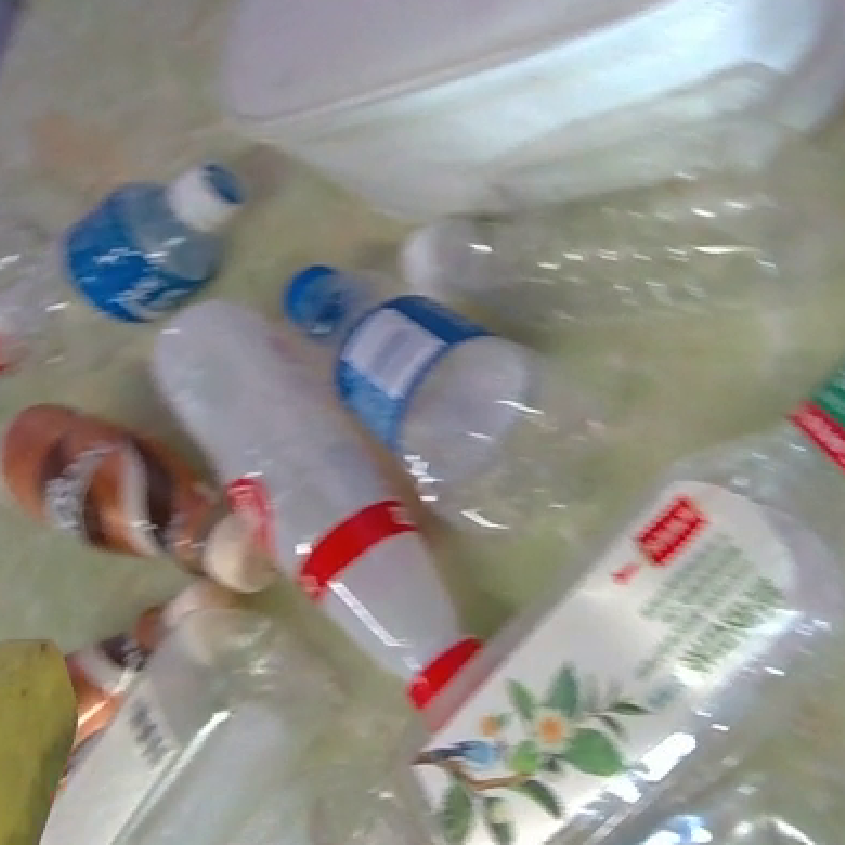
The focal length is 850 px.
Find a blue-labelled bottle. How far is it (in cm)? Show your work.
Location: (492, 436)
Edges: (401, 459), (469, 322)
Size in pixels = √((469 − 401)² + (459 − 322)²) = 153 px
True size ≈ 5.2 cm
Distance = focal length × true size ÷ size in pixels = 850 × 5.2 ÷ 153 = 28.9 cm
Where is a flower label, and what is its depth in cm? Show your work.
Location: (679, 605)
Edges: (542, 617), (673, 740)
Size in pixels = √((673 − 542)² + (740 − 617)²) = 180 px
True size ≈ 4.4 cm
Distance = focal length × true size ÷ size in pixels = 850 × 4.4 ÷ 180 = 20.8 cm
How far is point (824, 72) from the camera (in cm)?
26.7
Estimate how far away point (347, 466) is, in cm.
31.5
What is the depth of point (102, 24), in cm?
64.1
